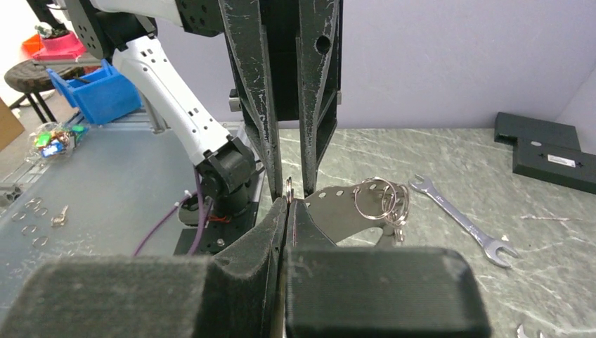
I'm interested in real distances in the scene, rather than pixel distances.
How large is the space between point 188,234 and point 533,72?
2.656ft

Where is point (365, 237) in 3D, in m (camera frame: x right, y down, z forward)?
(0.103, 0.117, 0.511)

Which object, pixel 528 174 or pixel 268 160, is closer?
pixel 268 160

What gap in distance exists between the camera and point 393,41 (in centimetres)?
64.7

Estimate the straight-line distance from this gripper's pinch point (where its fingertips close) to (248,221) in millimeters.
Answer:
420

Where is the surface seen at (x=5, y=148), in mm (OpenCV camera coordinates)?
(-2083, -135, 2110)

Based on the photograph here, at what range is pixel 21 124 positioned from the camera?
7.449 feet

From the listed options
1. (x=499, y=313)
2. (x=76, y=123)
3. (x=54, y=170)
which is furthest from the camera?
(x=76, y=123)

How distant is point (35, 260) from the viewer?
0.51 m

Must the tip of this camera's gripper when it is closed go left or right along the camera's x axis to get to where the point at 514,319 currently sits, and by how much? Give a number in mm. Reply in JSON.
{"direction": "right", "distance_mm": 299}

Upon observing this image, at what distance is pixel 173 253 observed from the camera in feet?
1.67

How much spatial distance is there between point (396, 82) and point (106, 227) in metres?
0.67

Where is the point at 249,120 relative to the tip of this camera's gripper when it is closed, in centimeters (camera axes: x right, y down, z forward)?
(-3.0, -5.0, 5.2)

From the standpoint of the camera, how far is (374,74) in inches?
27.49

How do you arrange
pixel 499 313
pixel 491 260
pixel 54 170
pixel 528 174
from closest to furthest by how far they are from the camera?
pixel 499 313 < pixel 491 260 < pixel 528 174 < pixel 54 170

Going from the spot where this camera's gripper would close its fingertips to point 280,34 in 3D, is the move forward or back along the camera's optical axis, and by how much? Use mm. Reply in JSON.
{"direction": "forward", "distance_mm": 27}

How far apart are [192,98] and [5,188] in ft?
1.61

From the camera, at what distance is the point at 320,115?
6.69 inches

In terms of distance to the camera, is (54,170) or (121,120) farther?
(121,120)

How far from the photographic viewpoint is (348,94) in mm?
734

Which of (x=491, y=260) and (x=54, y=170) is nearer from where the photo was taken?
(x=491, y=260)

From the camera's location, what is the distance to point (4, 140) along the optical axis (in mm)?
2118

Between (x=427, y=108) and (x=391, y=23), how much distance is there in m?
0.24

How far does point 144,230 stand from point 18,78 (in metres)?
1.38

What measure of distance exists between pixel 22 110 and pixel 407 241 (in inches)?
127.97

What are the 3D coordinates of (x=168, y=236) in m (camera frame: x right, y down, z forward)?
(-0.240, 0.122, 0.539)

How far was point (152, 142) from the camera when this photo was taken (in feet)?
2.45
